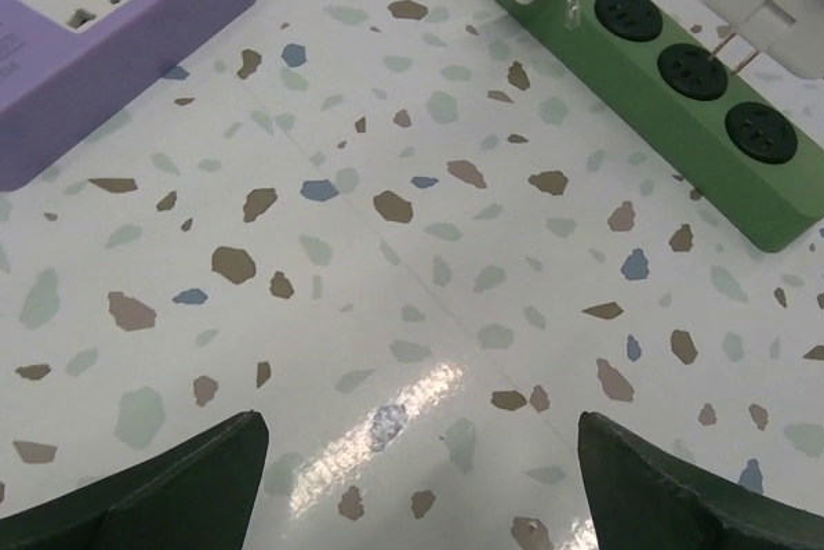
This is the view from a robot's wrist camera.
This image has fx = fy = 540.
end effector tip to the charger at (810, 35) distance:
21.4 centimeters
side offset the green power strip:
right: 15.8 centimeters
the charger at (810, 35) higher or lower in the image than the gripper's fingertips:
higher
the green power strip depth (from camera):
24.4 centimeters
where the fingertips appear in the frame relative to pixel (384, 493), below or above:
above
